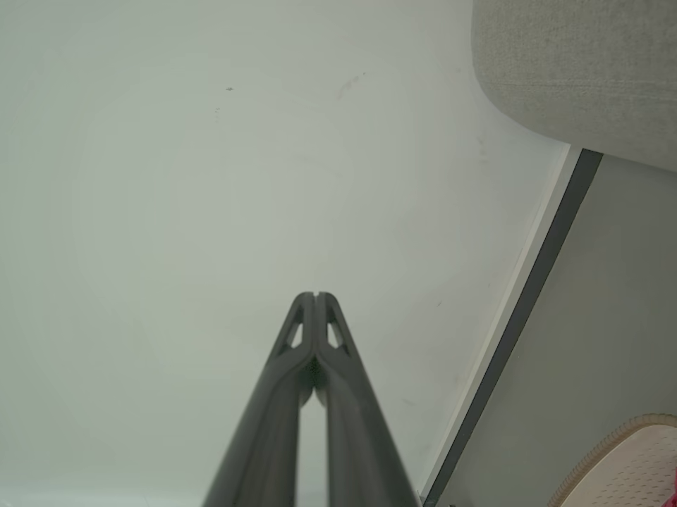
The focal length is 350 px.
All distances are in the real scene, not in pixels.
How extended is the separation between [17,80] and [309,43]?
40.8 cm

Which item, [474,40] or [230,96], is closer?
[474,40]

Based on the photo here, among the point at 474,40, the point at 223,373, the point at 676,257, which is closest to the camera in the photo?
the point at 474,40

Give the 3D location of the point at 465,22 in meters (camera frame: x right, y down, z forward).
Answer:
(0.170, -0.311, 0.479)

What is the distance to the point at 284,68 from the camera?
482mm

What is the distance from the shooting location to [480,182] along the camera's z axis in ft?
1.871

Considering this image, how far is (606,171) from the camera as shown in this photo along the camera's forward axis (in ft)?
1.897

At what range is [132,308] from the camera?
60.5 centimetres

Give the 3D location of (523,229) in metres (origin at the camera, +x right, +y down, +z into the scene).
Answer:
(0.322, -0.042, 0.610)

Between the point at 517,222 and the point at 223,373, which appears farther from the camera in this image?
the point at 223,373

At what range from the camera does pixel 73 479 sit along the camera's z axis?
30.86 inches

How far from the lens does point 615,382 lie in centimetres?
50.9

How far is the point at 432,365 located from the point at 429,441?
0.252 m

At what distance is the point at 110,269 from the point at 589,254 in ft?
2.720

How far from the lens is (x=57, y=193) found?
0.511 meters

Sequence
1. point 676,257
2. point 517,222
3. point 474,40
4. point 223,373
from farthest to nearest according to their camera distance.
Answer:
point 223,373
point 517,222
point 676,257
point 474,40

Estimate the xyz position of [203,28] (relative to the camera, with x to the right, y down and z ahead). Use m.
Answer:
(-0.178, -0.297, 0.454)

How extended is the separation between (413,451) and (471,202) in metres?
0.630

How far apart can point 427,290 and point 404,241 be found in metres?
0.113

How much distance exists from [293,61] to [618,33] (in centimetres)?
38.8

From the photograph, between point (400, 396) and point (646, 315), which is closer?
point (646, 315)

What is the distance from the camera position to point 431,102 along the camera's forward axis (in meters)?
0.516

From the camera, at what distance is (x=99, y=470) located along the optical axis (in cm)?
77.9
